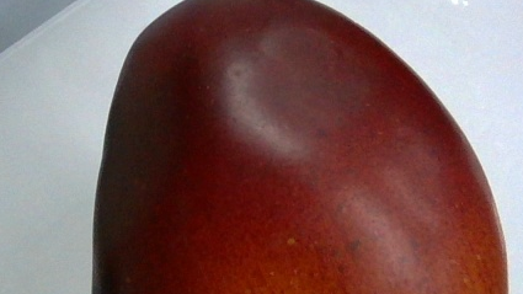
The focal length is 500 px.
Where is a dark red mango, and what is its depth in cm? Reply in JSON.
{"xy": [302, 281], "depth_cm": 6.0}
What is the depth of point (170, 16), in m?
0.084
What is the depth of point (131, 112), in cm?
7.7
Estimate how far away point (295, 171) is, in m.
0.063
